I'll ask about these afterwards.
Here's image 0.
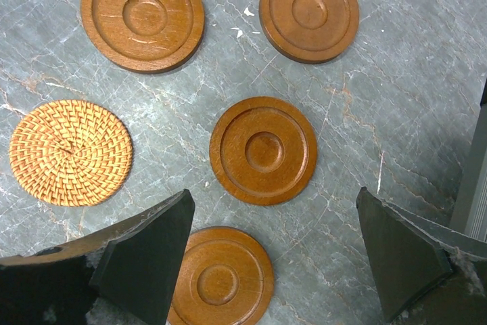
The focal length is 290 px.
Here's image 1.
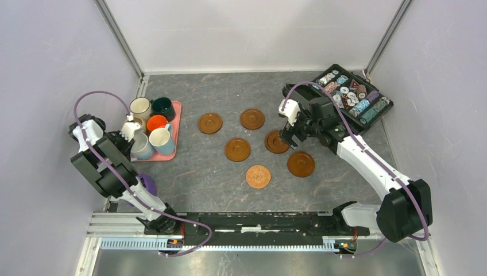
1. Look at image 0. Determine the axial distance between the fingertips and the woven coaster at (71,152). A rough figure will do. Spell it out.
nine centimetres
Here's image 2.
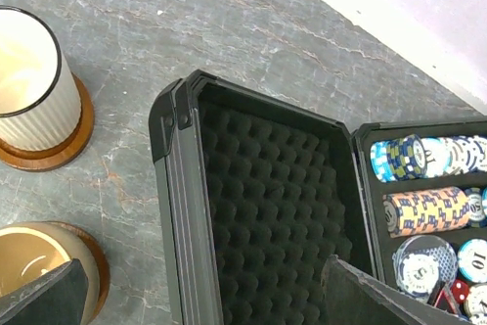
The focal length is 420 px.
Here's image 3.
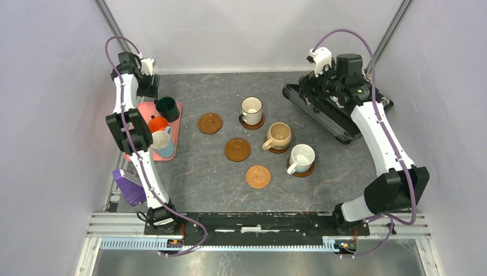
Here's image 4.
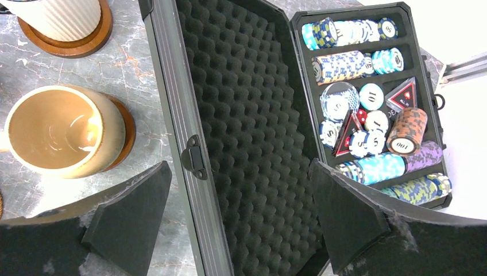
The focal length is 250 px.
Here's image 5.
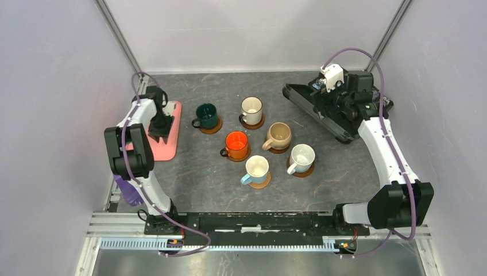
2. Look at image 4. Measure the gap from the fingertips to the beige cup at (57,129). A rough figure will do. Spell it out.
twenty-five centimetres
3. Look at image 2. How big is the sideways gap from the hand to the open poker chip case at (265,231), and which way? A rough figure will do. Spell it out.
right by four centimetres
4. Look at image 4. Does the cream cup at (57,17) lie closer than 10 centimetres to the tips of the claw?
no
